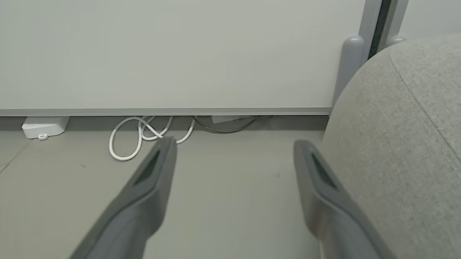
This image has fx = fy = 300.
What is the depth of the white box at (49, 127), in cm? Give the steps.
Actual span ≈ 10.0 cm
Opposite edges: (22, 128), (65, 127)
Span in pixels = sqrt((65 - 22)^2 + (128 - 127)^2) = 43 px
Depth = focal length * actual span / span in pixels = 300 * 10.0 / 43 = 69.8 cm
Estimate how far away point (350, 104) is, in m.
0.307
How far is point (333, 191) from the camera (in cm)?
8.2
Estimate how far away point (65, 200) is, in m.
0.587
